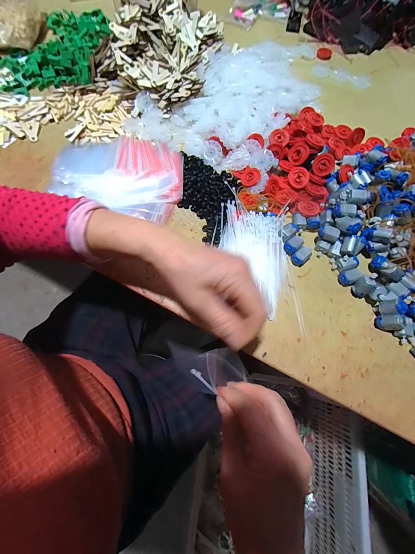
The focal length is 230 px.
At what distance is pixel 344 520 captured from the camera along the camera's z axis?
2.019 feet

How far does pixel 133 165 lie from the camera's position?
1.262 ft

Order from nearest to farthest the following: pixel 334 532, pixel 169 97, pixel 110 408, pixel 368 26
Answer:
pixel 110 408, pixel 169 97, pixel 368 26, pixel 334 532

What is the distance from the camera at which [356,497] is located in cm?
59.1

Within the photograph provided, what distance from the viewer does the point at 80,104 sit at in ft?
1.499

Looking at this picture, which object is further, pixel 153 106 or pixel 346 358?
pixel 153 106

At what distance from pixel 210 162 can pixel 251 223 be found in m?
0.142

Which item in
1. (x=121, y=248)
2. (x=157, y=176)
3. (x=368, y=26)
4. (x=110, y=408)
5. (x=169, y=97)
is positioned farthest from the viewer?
(x=368, y=26)

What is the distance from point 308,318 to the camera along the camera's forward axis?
12.48 inches

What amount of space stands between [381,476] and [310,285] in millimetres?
594

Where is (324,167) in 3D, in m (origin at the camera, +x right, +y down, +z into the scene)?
(0.186, -0.174, 0.373)

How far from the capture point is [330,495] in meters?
0.689

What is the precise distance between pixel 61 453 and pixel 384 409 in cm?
34.9

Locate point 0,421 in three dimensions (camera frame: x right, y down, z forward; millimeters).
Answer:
(-174, 121, 196)

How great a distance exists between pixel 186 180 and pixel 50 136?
283 mm

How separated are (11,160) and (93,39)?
31.4cm

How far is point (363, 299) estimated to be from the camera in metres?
0.327

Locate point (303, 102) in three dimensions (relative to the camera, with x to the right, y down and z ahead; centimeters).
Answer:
(18.4, -33.4, 44.7)

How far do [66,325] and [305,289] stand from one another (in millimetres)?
393

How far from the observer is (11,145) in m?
0.430

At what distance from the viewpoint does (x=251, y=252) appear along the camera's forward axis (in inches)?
13.24

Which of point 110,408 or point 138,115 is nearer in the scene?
point 110,408

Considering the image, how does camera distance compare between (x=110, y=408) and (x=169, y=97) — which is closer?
(x=110, y=408)
